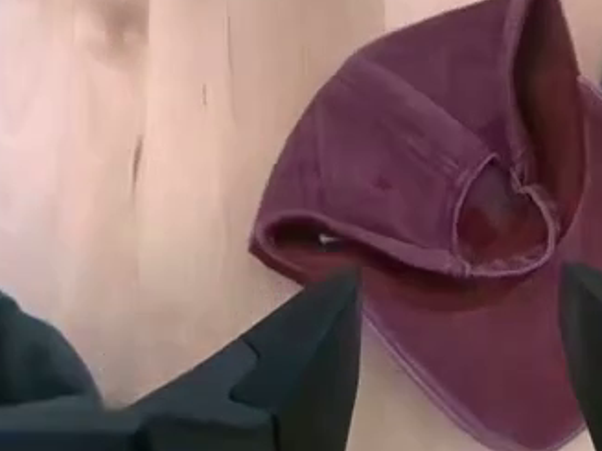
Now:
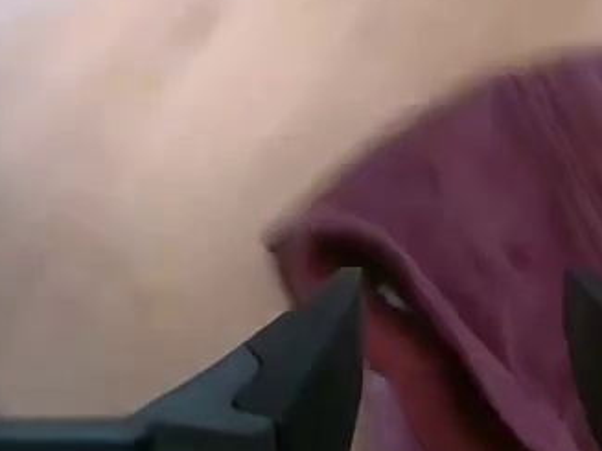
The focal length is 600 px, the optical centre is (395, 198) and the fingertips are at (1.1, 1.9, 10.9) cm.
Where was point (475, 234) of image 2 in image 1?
[354, 185]
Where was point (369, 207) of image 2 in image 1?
[290, 201]
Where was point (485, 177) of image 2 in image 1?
[343, 153]
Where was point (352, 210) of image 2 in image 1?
[282, 207]
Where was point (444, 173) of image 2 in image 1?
[320, 162]
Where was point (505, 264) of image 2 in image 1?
[377, 191]
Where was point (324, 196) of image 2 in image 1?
[263, 207]
